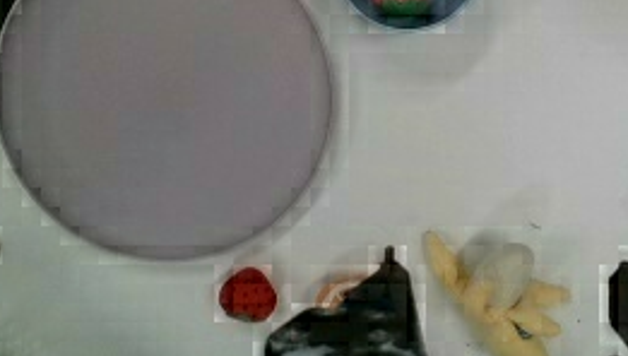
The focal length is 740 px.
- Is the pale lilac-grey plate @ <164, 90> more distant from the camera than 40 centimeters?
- Yes
